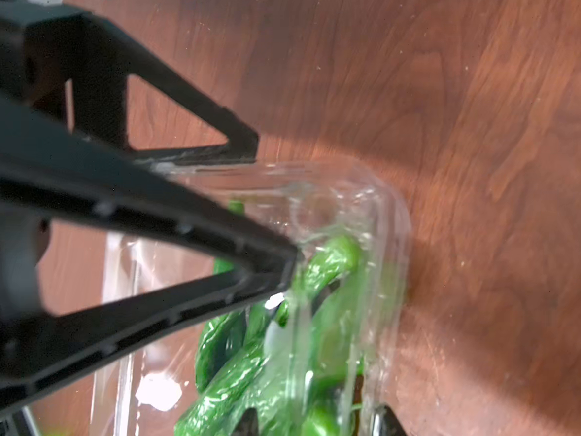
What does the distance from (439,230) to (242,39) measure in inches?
6.57

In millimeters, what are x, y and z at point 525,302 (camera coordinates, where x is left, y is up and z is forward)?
(-84, -28, 109)

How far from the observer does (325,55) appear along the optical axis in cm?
17.8

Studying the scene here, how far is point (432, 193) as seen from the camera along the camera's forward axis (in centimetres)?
13.5

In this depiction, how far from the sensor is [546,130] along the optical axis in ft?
0.368

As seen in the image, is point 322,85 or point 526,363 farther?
point 322,85

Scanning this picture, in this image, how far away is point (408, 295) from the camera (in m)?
0.136

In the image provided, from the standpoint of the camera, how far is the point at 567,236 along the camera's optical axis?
4.09 inches

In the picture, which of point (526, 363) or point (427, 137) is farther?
point (427, 137)

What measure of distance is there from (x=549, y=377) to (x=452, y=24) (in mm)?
133

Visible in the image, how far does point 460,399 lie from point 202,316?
0.329ft

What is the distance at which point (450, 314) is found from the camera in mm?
124

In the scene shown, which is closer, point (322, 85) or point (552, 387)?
point (552, 387)

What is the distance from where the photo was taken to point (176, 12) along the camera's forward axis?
270 mm

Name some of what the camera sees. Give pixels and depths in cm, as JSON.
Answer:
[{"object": "smooth wood-grain counter", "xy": [579, 203], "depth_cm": 10.3}, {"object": "peppers", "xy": [242, 378], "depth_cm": 14.7}]

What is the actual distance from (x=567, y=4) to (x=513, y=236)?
7.9cm

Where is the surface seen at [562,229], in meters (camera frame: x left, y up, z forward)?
(-0.094, -0.004, 0.105)

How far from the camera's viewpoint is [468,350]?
118mm
